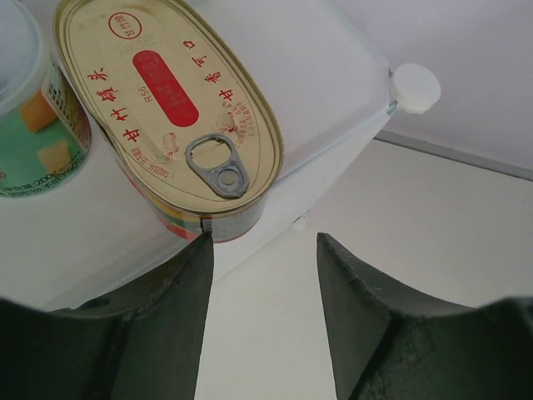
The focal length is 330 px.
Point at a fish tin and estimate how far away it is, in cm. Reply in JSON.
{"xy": [187, 122], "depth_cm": 13.8}
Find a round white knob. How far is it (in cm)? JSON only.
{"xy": [417, 87], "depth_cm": 22.2}
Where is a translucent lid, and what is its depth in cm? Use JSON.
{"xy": [21, 42], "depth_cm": 12.2}
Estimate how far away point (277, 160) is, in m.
0.140
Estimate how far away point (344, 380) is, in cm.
9.7
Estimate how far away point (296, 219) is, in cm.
49.5
